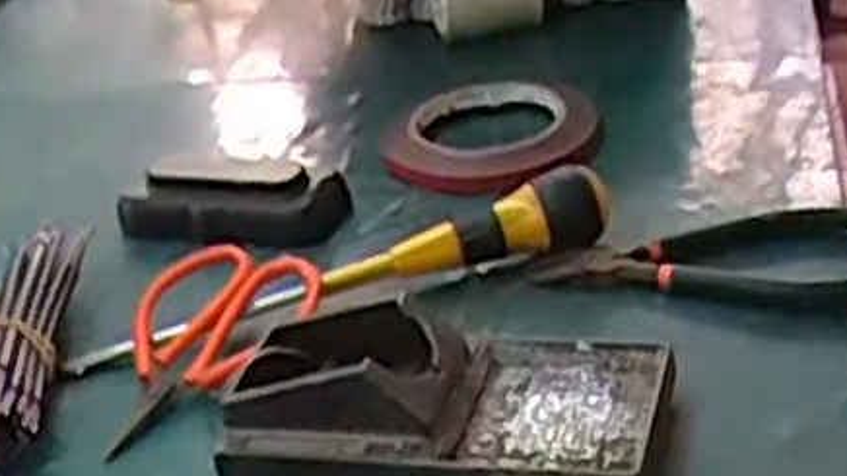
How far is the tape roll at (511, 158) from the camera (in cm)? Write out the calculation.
Edges: (381, 151), (602, 123)
True size ~ 11.5 cm
Size in the image = sqrt((602 - 381)**2 + (151 - 123)**2) = 223 px
Focal length ~ 1290 px
Depth = focal length * true size / size in the image = 1290 * 11.5 / 223 = 66.5 cm
